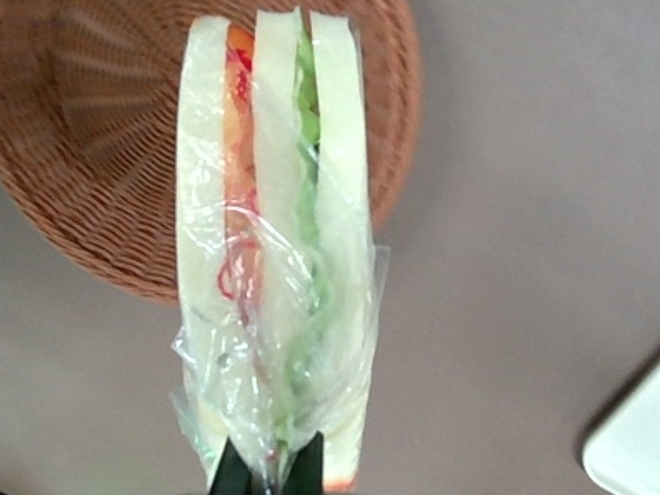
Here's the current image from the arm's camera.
- Checking: how far is point <45, 234> from my camera right now? Answer in a sentence.
- Along the camera's viewing axis, point <45, 234> is 45.4 centimeters out.
- Tell me the distance from the camera to point <394, 262>. Answer in a sentence.
- Relative to the camera, point <394, 262> sits at a depth of 48.1 centimeters.
- how far away is point <425, 230> from point <279, 480>
Answer in a sentence.
- The vector from point <279, 480> to point <425, 230> has a length of 33.3 centimeters.
